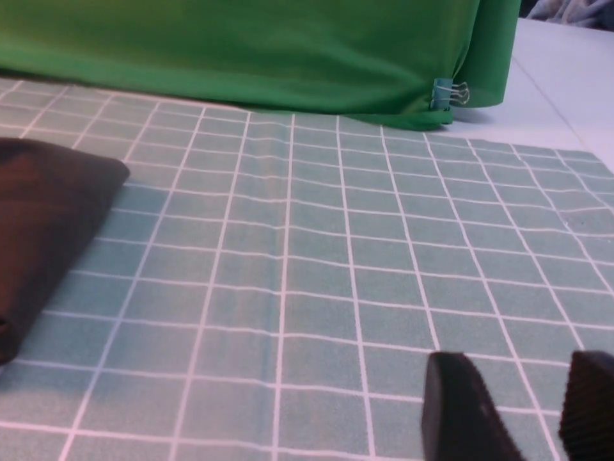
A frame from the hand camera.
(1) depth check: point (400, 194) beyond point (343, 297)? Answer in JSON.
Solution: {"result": true}
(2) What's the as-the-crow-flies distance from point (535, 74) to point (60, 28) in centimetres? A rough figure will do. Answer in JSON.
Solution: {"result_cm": 65}
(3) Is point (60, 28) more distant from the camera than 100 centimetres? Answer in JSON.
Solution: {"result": false}
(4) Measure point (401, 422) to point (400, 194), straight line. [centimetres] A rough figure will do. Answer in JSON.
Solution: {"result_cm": 25}
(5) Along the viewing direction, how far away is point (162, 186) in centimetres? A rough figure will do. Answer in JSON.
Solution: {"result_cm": 48}
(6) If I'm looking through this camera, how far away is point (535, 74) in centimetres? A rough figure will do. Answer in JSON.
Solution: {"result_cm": 87}
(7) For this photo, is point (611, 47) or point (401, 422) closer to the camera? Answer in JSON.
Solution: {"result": "point (401, 422)"}
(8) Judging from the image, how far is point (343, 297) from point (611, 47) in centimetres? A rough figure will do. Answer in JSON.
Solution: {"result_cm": 94}
